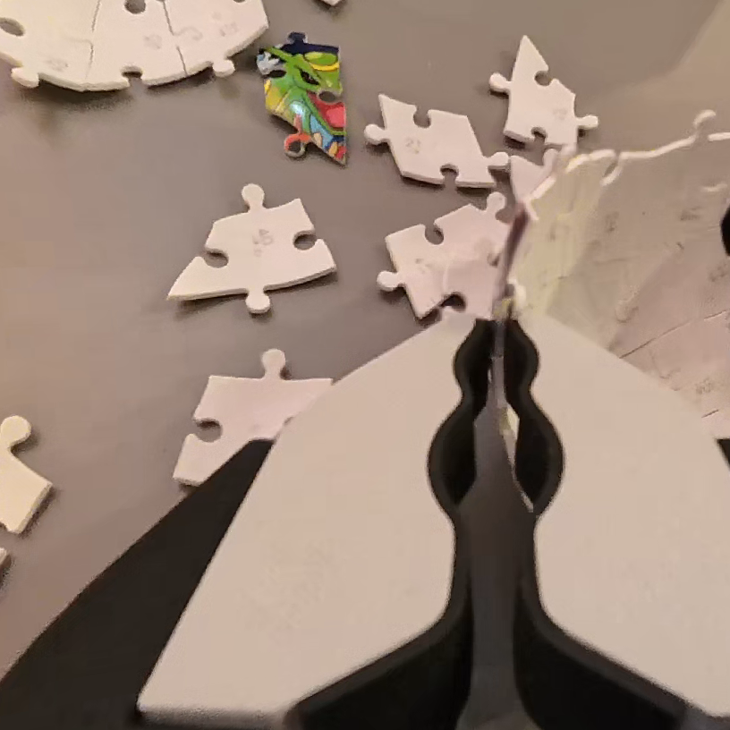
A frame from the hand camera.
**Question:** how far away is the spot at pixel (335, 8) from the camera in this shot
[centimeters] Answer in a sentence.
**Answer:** From where the picture was taken, the spot at pixel (335, 8) is about 23.4 cm away.

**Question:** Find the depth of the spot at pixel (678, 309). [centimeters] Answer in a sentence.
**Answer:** From the viewpoint of this photo, the spot at pixel (678, 309) is 18.3 cm away.

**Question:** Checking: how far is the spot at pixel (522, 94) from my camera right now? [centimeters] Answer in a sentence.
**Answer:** Along the camera's viewing axis, the spot at pixel (522, 94) is 22.4 cm out.

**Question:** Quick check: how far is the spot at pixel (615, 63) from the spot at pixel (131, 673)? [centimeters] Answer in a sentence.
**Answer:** The Euclidean distance from the spot at pixel (615, 63) to the spot at pixel (131, 673) measures 24.1 cm.

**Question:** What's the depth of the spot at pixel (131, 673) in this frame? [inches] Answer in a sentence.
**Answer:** In this image, the depth of the spot at pixel (131, 673) is roughly 2.8 in.

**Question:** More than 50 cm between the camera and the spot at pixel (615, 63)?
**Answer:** nope

